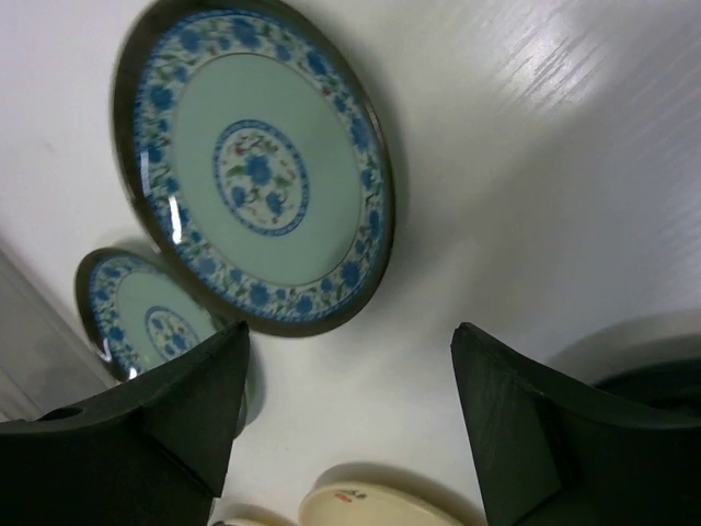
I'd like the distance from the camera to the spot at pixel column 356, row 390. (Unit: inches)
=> 8.9 in.
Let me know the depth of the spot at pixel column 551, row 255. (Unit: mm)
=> 150 mm.
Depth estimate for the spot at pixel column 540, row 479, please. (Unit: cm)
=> 7.9 cm.
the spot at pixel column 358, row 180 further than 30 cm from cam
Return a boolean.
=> False
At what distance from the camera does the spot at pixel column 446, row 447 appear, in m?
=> 0.213 m.
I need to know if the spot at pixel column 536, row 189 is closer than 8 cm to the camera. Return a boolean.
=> False
